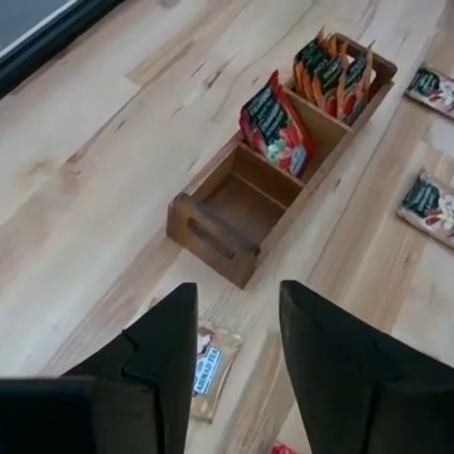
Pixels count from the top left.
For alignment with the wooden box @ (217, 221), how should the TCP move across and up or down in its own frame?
Left 0.002 m, down 0.034 m.

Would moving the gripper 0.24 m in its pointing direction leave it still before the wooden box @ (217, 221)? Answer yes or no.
No.

